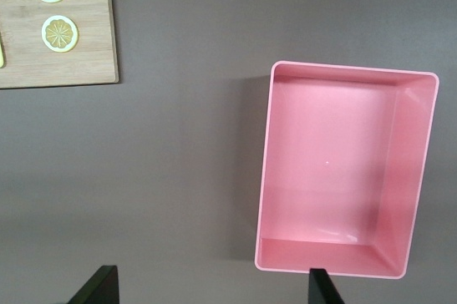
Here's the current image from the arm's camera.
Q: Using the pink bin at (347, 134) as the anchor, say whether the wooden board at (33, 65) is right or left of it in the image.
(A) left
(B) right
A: (A)
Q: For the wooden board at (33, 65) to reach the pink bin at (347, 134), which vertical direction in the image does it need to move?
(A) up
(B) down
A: (B)
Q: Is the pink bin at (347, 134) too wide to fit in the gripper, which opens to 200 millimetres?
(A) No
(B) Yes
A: (B)
